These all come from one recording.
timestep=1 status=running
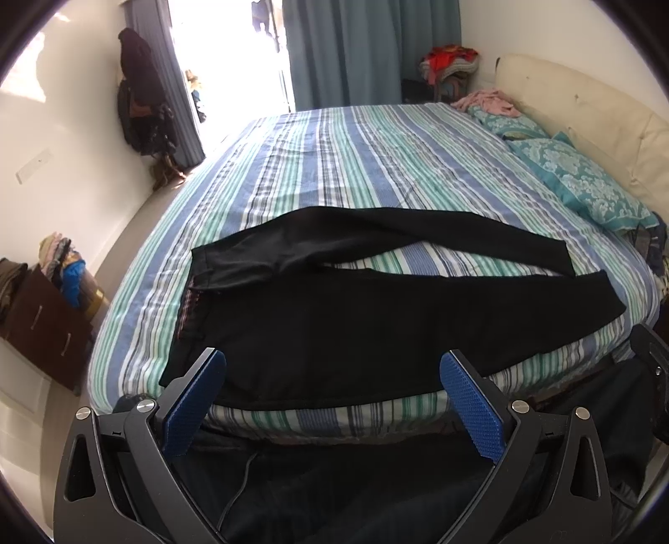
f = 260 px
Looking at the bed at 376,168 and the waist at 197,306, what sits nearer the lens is the waist.
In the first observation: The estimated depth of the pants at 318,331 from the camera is 14.4 inches.
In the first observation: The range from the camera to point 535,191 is 24.9 inches.
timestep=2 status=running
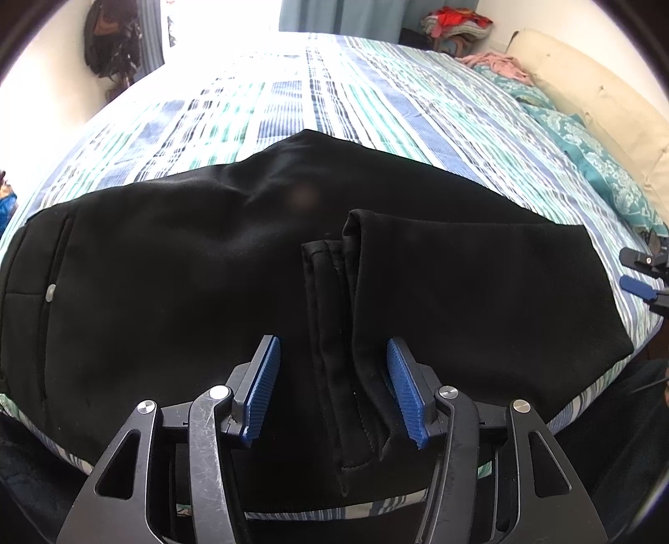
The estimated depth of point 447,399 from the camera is 2.7 inches.
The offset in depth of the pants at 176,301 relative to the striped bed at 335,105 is -7.9 inches.
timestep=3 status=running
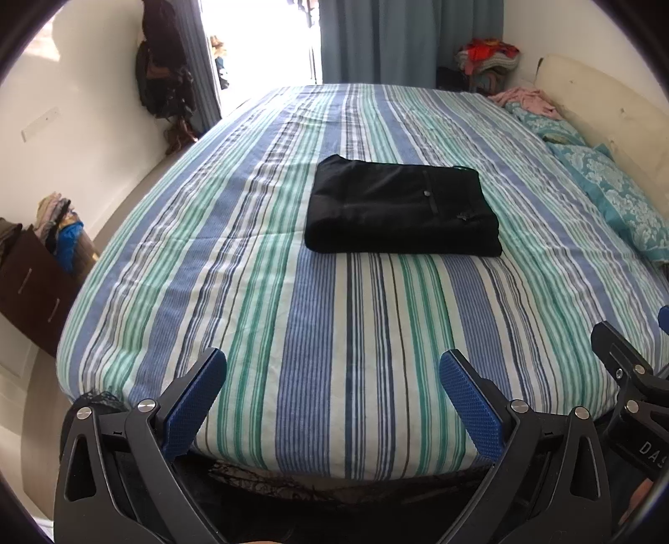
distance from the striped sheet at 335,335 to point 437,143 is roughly 26.5 inches
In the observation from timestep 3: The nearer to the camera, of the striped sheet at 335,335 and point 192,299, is the striped sheet at 335,335.
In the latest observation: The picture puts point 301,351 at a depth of 10.5 inches.
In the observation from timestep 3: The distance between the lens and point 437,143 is 25.7 inches.
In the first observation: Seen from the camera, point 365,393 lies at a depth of 11.9 inches.
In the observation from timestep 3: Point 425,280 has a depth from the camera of 12.7 inches.
